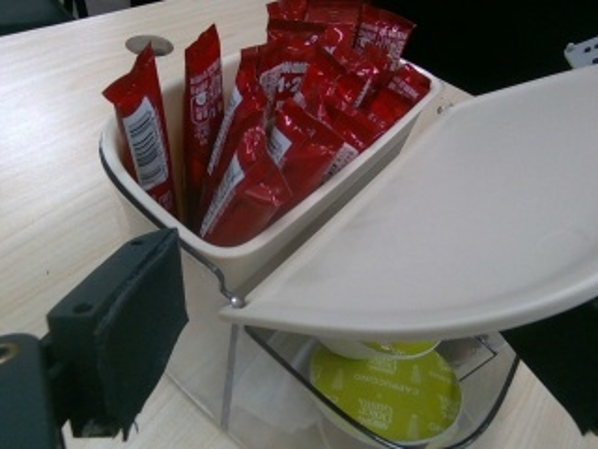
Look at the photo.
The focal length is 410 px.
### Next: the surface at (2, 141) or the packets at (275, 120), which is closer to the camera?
the packets at (275, 120)

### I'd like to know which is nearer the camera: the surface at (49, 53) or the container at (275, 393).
the container at (275, 393)

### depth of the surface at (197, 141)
15.0cm

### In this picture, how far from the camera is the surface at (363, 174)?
15.1cm

